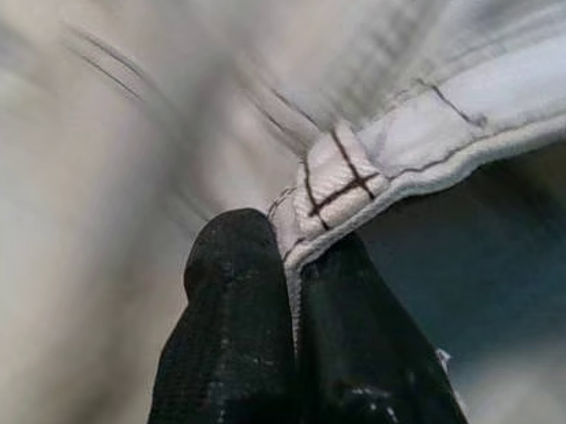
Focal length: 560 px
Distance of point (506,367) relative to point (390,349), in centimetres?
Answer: 3 cm
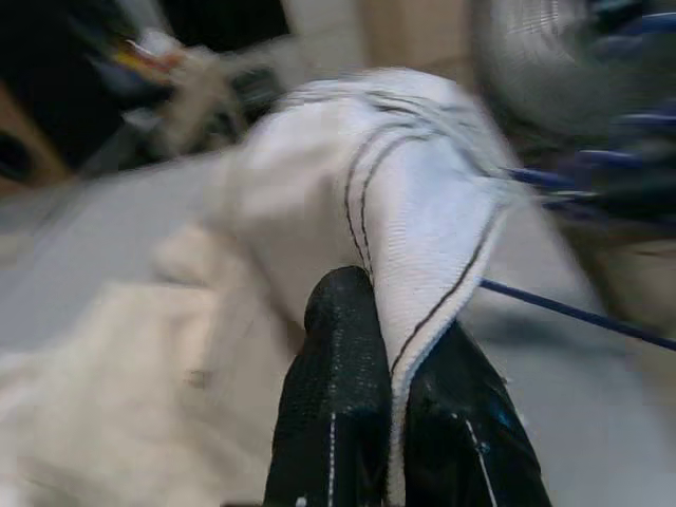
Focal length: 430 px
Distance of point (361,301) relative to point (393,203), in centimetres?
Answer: 2 cm
